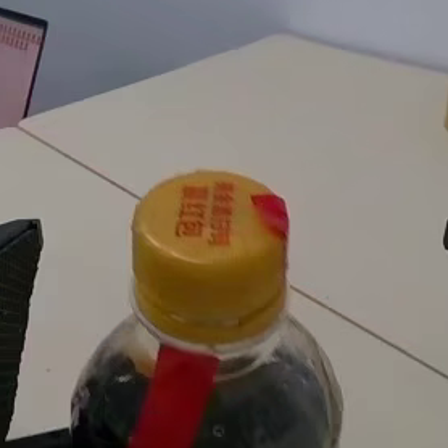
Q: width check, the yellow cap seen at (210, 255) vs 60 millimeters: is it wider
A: No
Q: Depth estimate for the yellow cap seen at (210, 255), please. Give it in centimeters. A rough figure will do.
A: Around 10 centimeters
